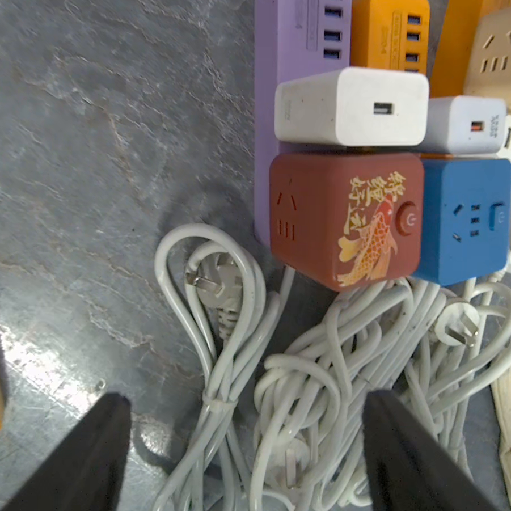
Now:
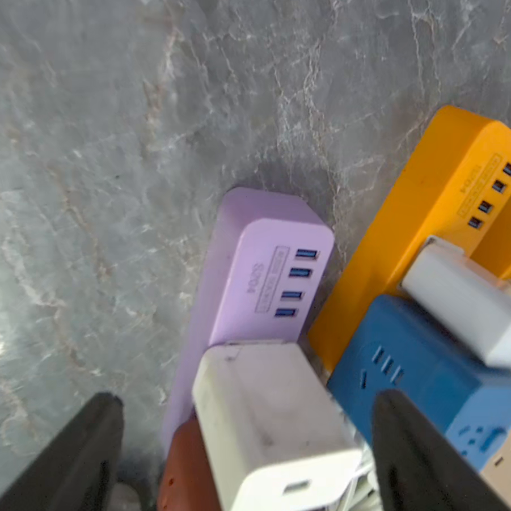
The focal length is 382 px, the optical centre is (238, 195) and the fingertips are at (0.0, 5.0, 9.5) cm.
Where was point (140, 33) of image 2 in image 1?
[91, 132]
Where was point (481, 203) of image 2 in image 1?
[406, 56]
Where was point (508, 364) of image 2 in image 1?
[476, 149]
